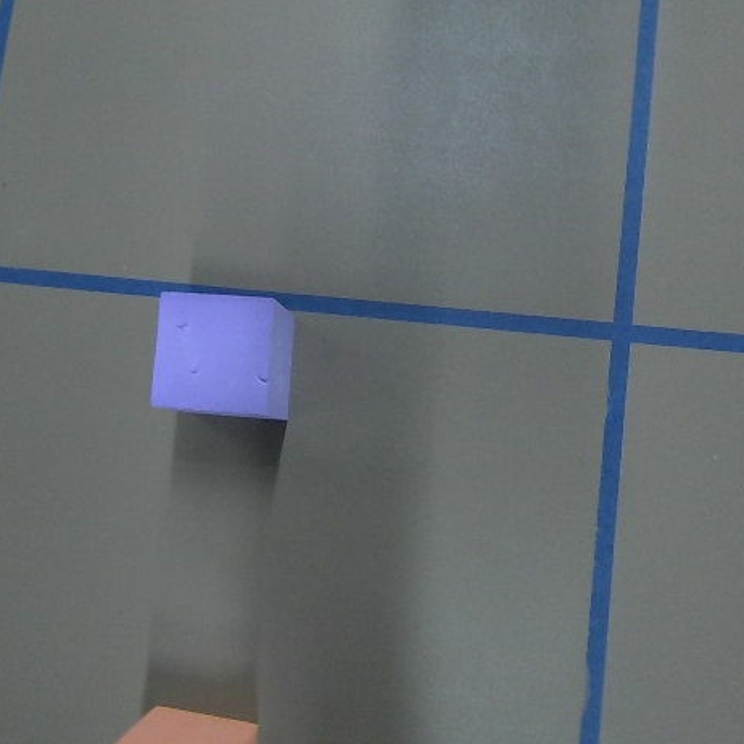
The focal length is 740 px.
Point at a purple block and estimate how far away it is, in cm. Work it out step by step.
Location: (224, 347)
Edge pixels: (157, 349), (290, 360)
Span in the image = √((290 − 157)² + (360 − 349)²) = 133 px
Physical span ≈ 7.3 cm
Distance = focal length × physical span / span in the image = 740 × 7.3 / 133 = 40.6 cm
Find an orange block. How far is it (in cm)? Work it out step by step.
Location: (166, 736)
Edge pixels: (128, 734), (256, 734)
Span in the image = 256 − 128 = 128 px
Physical span ≈ 6.8 cm
Distance = focal length × physical span / span in the image = 740 × 6.8 / 128 = 39.3 cm
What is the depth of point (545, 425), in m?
0.41
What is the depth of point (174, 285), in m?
0.45
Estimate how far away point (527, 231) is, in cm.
42.6
